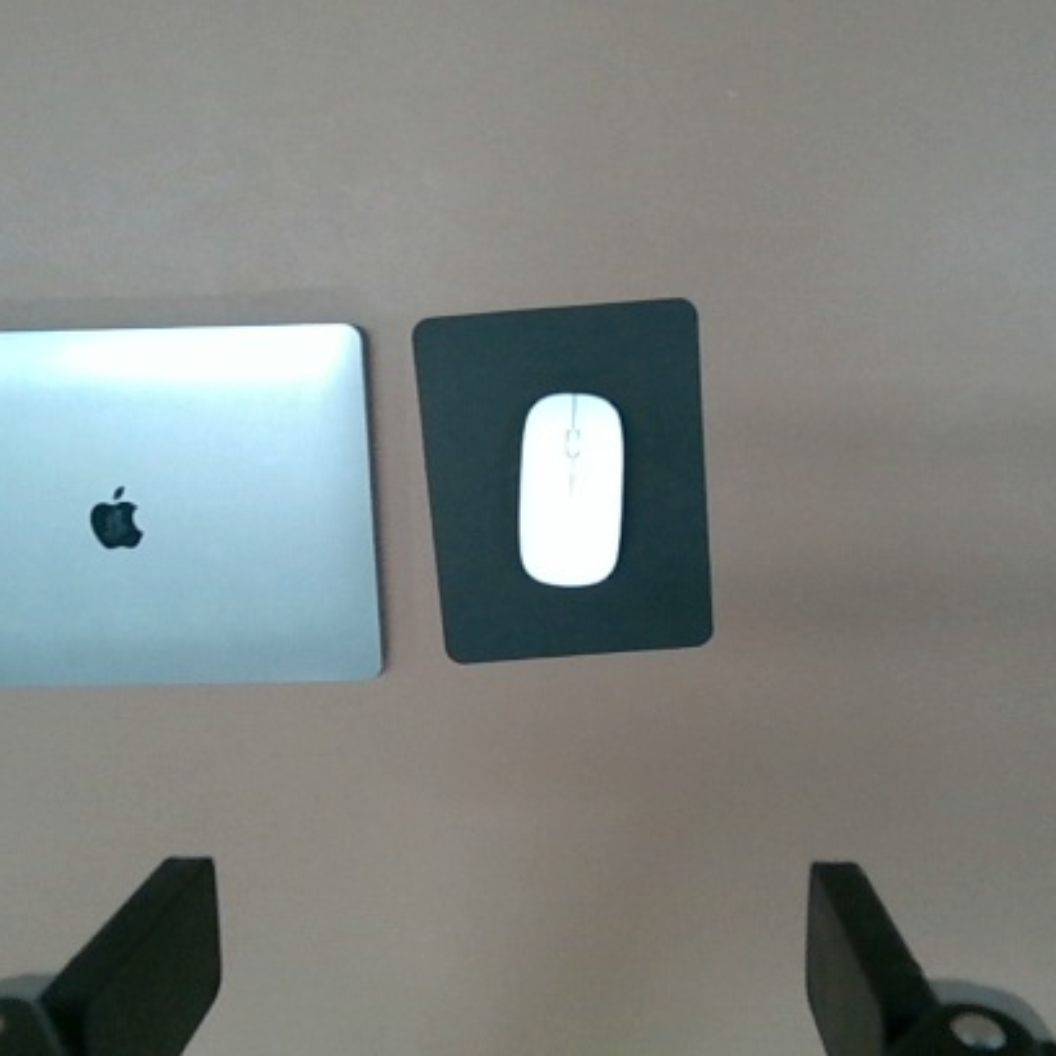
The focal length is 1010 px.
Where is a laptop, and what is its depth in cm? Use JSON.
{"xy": [97, 508], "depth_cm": 58.4}
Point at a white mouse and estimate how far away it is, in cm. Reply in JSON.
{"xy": [570, 516], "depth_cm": 57.4}
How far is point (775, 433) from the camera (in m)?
0.591
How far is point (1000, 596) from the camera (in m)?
0.614
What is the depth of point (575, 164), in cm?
55.8
